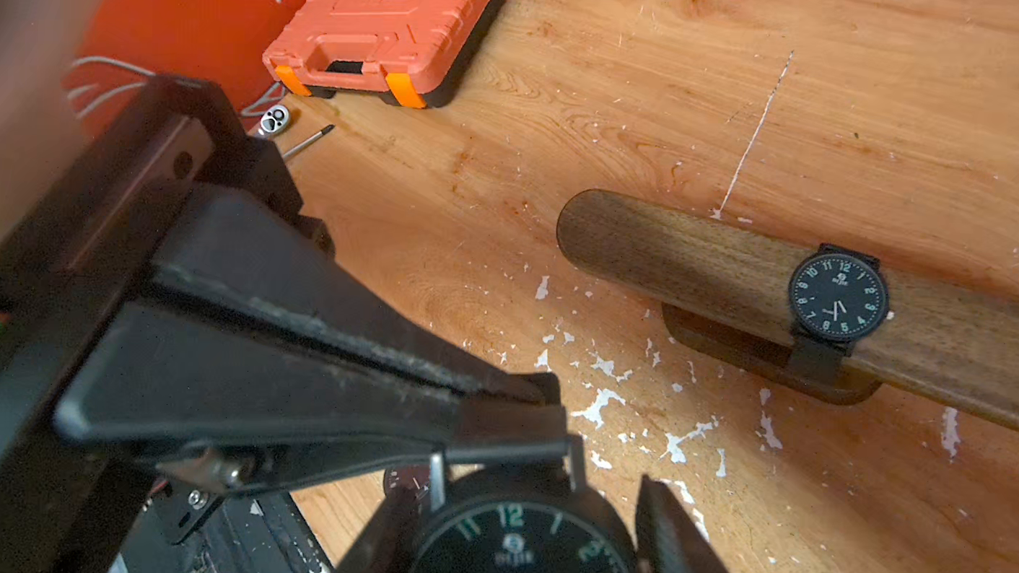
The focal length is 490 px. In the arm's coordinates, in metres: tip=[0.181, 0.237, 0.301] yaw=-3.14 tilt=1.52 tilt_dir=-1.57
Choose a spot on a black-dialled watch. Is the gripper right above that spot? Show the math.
Black-dialled watch: at (841, 300)
Where the gripper would land: (533, 510)
Gap right in the image ≈ 0.135 m
Gap up in the image ≈ 0.119 m
Image right, in the arm's axes = (cos(yaw), sin(yaw)) = (cos(-3.14), sin(-3.14)) = (-1.000, -0.002)
Image up, in the arm's axes = (-sin(yaw), cos(yaw)) = (0.002, -1.000)
Move = gap right × image right + gap up × image up = 0.135 × (-1.000, -0.002) + 0.119 × (0.002, -1.000) = (-0.135, -0.119) m
Goal = tip + move = (0.181, 0.237) + (-0.135, -0.119) = (0.046, 0.118) m
Distance to move = √((-0.135)² + (-0.119)²) = 0.180 m
Lined up (within 0.02 m)? 0.180 ≥ 0.02, so no
